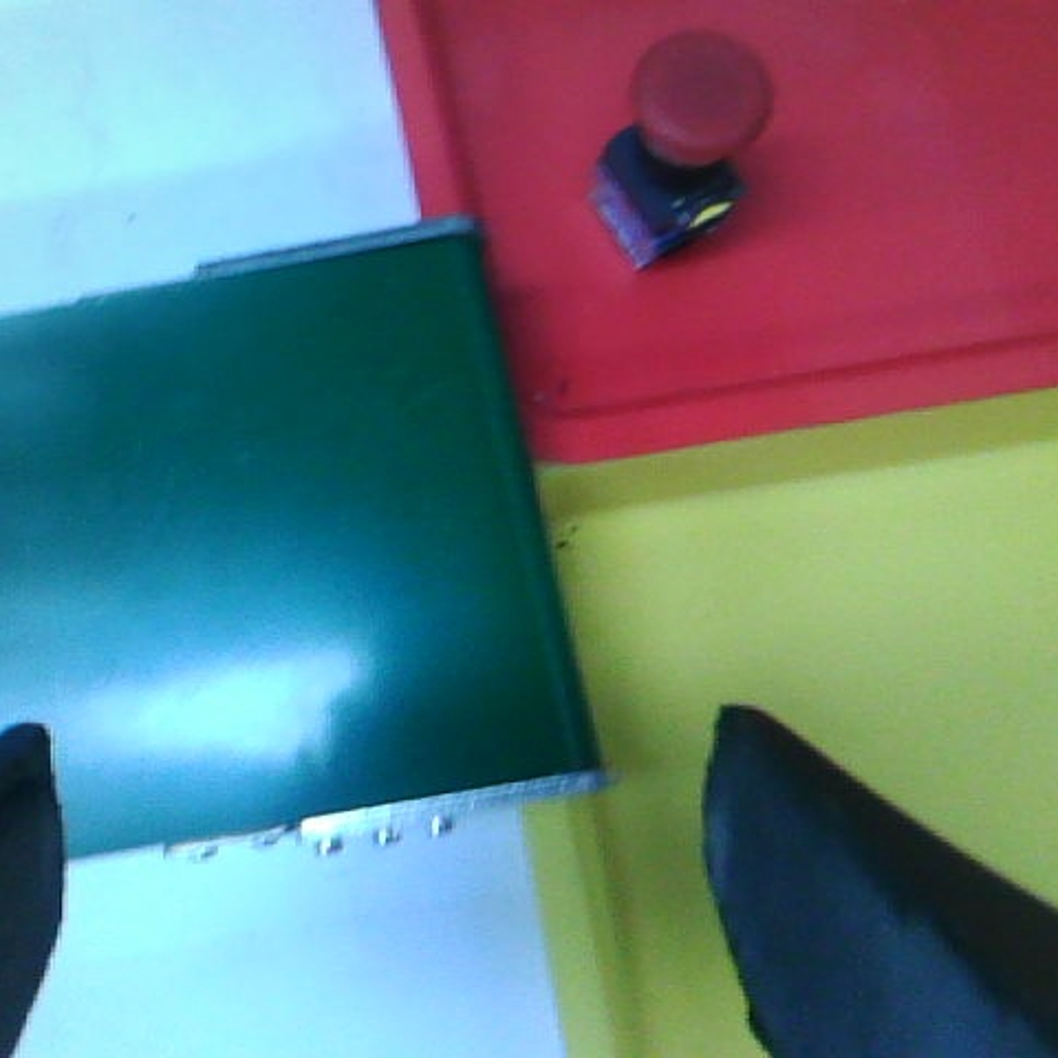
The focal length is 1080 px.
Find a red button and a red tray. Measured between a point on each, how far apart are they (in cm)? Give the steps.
Red button: pixel (702, 89), depth ≈ 29.9 cm
Red tray: pixel (902, 258), depth ≈ 36.5 cm
Offset in the image plane ≈ 9.2 cm
Depth offset = 36.5 - 29.9 = 6.6 cm
Total distance = sqrt(offset in the image plane^2 + depth offset^2) = sqrt(9.2^2 + 6.6^2) = 11.3 cm
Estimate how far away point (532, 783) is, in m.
0.27
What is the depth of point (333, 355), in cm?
29.0
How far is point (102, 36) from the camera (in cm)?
39.2
